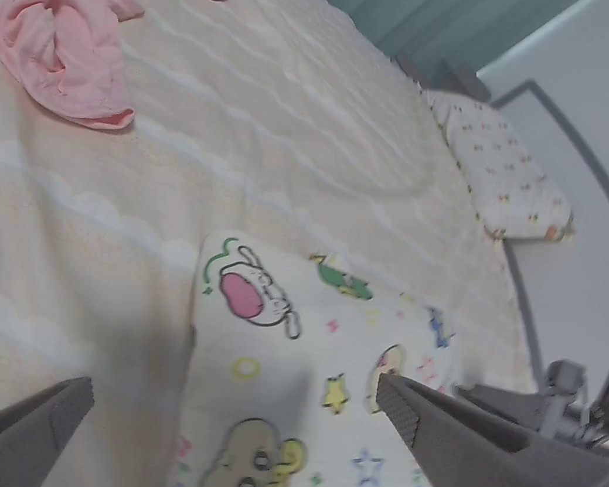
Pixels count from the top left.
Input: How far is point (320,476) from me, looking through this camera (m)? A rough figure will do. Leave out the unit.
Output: 0.13
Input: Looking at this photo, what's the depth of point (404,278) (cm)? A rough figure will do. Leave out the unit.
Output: 36
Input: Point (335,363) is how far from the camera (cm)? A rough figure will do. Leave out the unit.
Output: 16
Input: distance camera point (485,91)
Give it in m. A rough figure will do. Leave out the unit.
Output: 1.30
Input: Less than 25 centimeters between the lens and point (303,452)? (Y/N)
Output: Y.
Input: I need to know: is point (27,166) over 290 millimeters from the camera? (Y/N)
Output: N.
